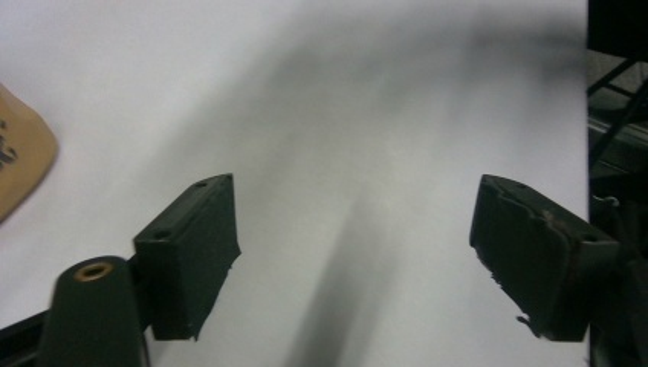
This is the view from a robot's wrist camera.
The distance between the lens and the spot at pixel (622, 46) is 94.9 cm.
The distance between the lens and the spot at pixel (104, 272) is 6.4 cm.
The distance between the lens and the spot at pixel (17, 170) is 15.6 cm.
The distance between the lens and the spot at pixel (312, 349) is 14.9 cm.
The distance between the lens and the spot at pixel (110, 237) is 16.4 cm.
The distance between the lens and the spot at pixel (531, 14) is 30.0 cm.
